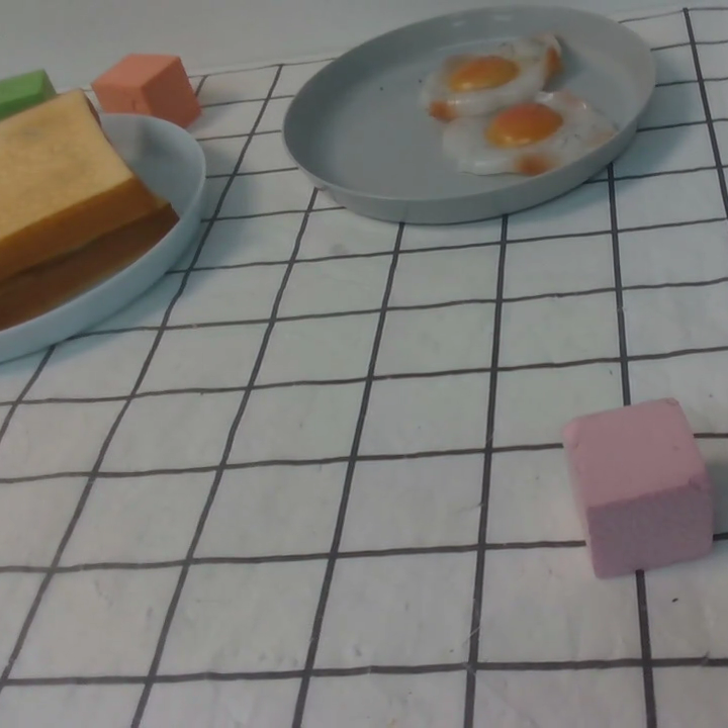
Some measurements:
- Measure the width of the pink cube at x=637, y=486 from the image. (Unit: cm)
- 3.6 centimeters.
- Can you tell how far the pink cube at x=637, y=486 is from the camera, in cm?
- 24.7 centimeters.
